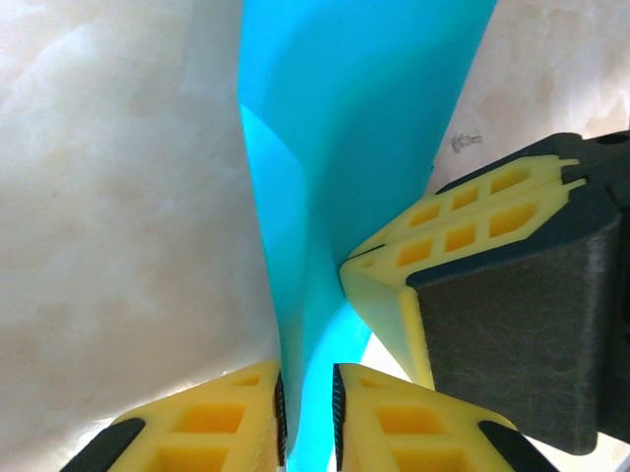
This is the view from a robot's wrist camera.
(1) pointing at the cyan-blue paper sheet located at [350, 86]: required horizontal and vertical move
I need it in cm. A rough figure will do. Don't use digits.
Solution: right by one centimetre and up by six centimetres
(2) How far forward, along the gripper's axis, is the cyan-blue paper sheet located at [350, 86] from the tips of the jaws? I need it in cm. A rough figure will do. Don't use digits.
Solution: five centimetres
